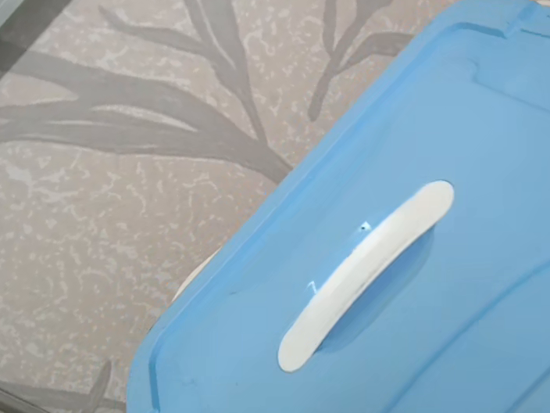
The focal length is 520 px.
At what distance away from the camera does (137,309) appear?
600 millimetres

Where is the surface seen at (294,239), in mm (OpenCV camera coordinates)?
(14, 19, 331)

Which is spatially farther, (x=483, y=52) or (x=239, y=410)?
(x=483, y=52)

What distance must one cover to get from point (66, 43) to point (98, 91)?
45 millimetres

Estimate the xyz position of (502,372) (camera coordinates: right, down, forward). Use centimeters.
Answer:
(8.1, 5.4, 18.0)

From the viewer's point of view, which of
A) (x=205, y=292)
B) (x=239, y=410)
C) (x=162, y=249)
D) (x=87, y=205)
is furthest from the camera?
(x=162, y=249)

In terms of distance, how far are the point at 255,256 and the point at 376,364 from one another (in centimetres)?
14.5

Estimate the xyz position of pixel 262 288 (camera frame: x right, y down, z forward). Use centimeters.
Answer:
(-0.6, 4.7, 32.9)

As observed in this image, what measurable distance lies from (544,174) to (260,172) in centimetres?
36.3

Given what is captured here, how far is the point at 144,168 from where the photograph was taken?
0.528 meters

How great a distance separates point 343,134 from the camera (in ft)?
1.124

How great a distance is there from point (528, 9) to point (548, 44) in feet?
0.114

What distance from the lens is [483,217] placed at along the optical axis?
228mm

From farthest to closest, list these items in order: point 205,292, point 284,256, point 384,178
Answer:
1. point 205,292
2. point 284,256
3. point 384,178

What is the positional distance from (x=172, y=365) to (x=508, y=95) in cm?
25.7

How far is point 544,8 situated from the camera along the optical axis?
27.7 centimetres

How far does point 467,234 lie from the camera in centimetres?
22.9

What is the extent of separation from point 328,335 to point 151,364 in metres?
0.157

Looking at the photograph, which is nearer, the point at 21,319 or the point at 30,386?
the point at 21,319

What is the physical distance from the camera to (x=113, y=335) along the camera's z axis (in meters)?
0.607

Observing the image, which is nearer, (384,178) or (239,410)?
(239,410)

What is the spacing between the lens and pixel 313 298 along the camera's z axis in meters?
0.263

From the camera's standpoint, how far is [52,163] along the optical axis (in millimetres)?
508
